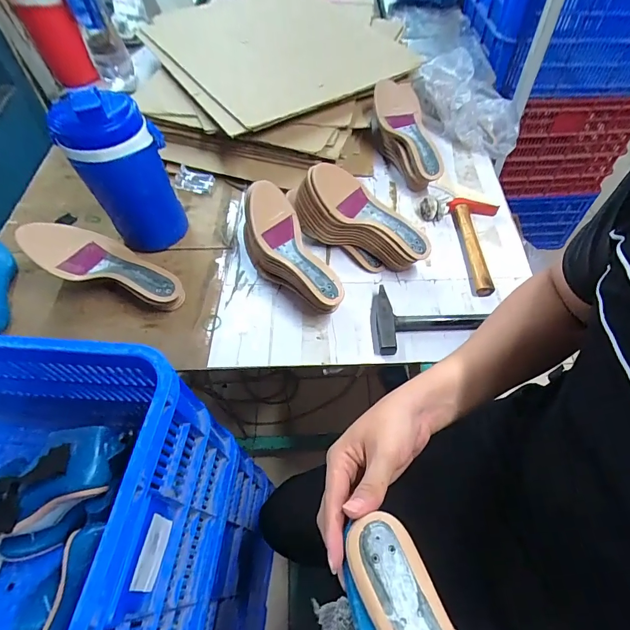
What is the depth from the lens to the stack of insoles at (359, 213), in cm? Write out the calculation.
Opposite edges: (302, 179), (428, 256)
Physical span across the view ≈ 25.4 cm
Apparent span = √((428 − 302)² + (256 − 179)²) = 148 px
Focal length ≈ 380 px
Distance from the camera = focal length × physical span ÷ apparent span = 380 × 25.4 ÷ 148 = 65.2 cm
